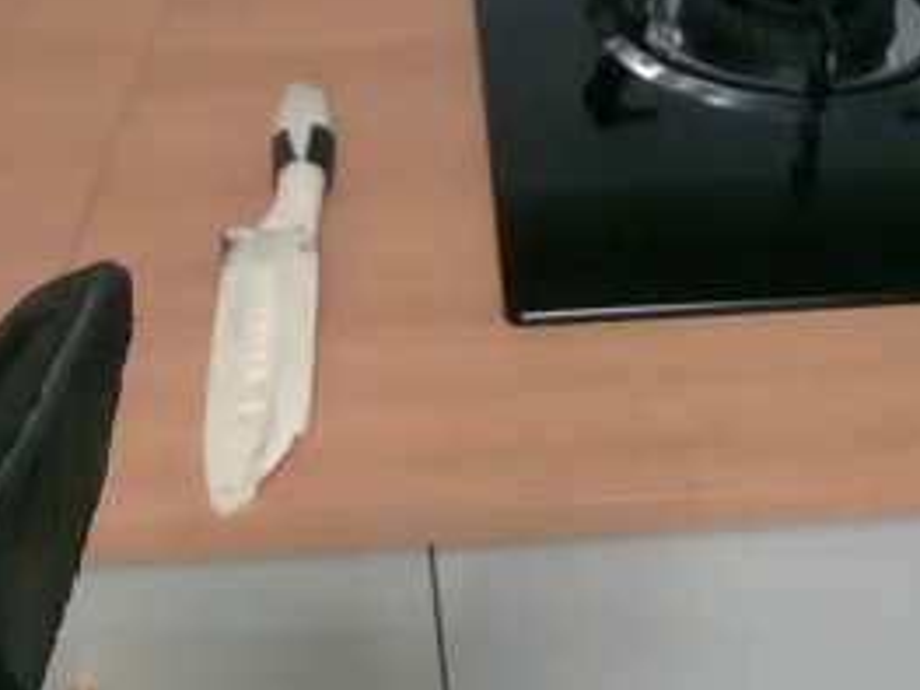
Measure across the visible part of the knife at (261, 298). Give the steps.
True size ≈ 3.8 cm
Edge pixels: (219, 294), (316, 304)
Size in pixels = √((316 − 219)² + (304 − 294)²) = 98 px
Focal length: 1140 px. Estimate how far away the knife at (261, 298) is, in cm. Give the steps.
Distance from the camera = focal length × true size / size in pixels = 1140 × 3.8 / 98 = 44.2 cm
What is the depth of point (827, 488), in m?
0.37
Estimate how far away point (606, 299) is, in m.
0.43
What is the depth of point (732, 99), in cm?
52.7
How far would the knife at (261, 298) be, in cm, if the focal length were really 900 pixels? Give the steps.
Distance from the camera = focal length × true size / size in pixels = 900 × 3.8 / 98 = 34.9 cm
